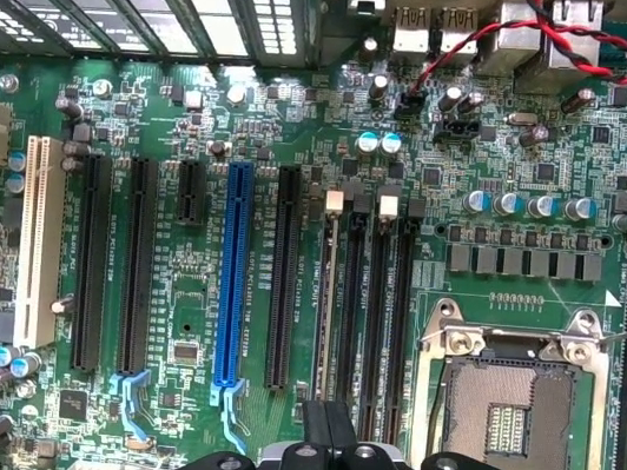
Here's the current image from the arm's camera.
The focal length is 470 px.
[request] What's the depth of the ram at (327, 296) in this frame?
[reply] 0.191 meters
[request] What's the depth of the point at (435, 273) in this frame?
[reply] 0.193 meters
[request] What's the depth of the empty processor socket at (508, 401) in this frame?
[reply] 0.191 meters
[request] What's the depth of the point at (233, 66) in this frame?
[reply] 0.196 meters
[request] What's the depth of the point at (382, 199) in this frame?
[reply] 0.176 meters
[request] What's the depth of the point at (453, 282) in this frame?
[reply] 0.193 meters
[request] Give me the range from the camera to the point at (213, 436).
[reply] 0.192 meters
